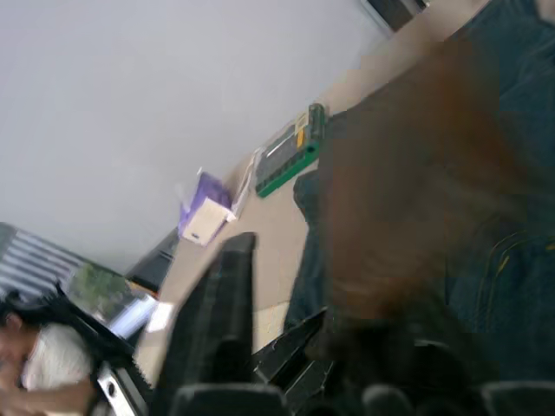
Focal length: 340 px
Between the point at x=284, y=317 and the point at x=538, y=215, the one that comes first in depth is the point at x=538, y=215.
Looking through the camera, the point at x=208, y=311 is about 0.066 m away.
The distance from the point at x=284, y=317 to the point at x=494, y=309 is 0.211 m.
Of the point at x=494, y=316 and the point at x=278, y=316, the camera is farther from the point at x=278, y=316.
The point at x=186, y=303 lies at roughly 0.070 m from the camera.
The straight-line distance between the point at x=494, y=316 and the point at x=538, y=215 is 0.069 m.
